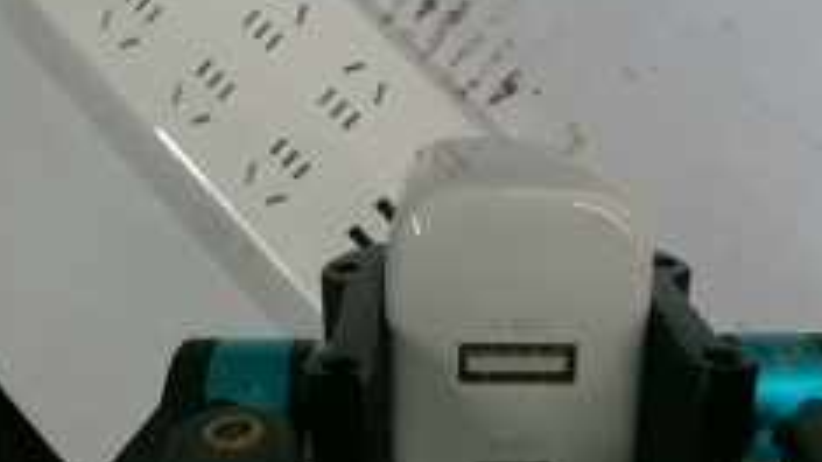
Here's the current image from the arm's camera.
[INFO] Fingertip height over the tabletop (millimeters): 181
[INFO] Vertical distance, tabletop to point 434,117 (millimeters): 29
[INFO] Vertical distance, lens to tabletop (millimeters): 294
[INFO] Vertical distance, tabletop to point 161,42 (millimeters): 28
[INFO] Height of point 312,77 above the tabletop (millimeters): 28
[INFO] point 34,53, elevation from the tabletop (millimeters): 0
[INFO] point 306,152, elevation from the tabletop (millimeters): 29
